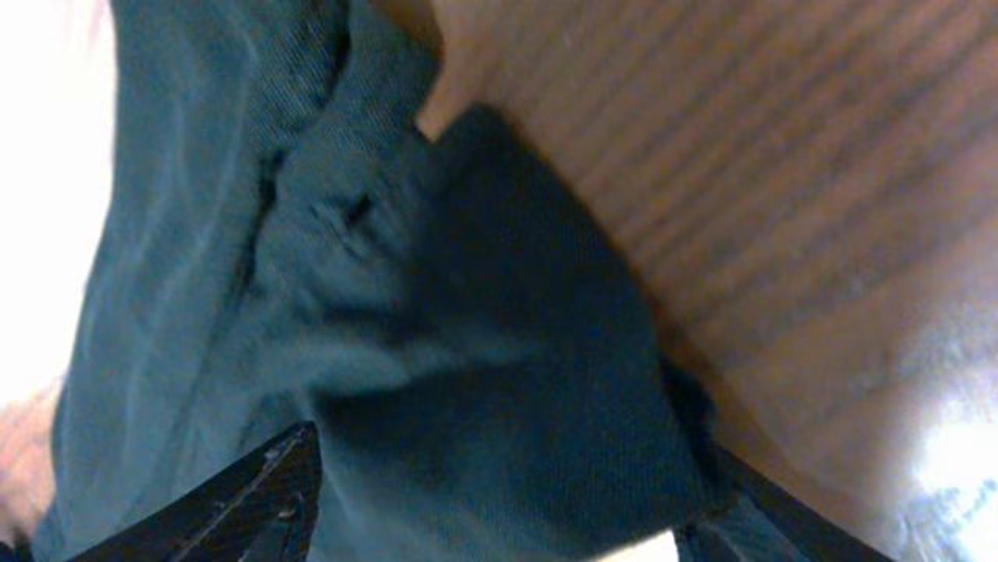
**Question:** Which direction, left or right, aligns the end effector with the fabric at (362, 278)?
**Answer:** left

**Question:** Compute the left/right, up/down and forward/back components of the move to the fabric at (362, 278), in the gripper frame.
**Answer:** left by 3.2 cm, up by 2.0 cm, forward by 3.9 cm

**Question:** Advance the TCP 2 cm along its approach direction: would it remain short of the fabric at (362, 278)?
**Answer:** yes

